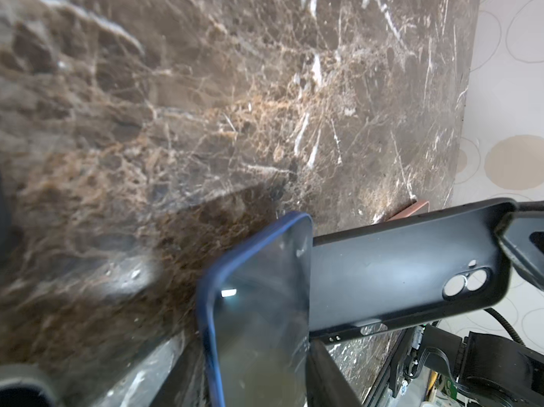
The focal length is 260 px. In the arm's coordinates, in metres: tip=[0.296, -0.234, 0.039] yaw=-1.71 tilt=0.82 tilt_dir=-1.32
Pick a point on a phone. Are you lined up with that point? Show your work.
Phone: at (259, 319)
Where the gripper would land if it went straight down: (232, 344)
Error right in the picture: about 0.016 m
Error up in the picture: about 0.003 m
Picture right, in the arm's axes = (cos(yaw), sin(yaw)) = (cos(-1.71), sin(-1.71)) = (-0.139, -0.990)
Picture up, in the arm's axes = (-sin(yaw), cos(yaw)) = (0.990, -0.139)
Move = error right * picture right + error up * picture up = 0.016 * (-0.139, -0.990) + 0.003 * (0.990, -0.139) = (0.001, -0.016) m
Goal = tip + move = (0.296, -0.234) + (0.001, -0.016) = (0.297, -0.250) m
Length of the move = sqrt(0.001^2 + (-0.016)^2) = 0.016 m
Lined up (within 0.02 m)? 0.016 < 0.02, so yes
